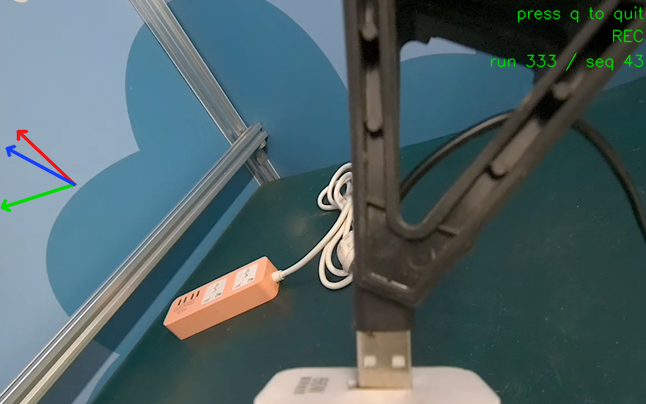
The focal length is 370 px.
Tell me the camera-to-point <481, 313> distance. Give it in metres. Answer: 0.287
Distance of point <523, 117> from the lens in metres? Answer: 0.059
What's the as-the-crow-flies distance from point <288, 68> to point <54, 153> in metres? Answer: 0.341
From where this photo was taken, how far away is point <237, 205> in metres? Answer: 0.728
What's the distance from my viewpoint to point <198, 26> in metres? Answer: 0.673
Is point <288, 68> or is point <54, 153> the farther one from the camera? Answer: point <288, 68>
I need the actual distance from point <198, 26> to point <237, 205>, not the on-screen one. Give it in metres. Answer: 0.284
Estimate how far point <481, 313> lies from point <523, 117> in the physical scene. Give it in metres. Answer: 0.268
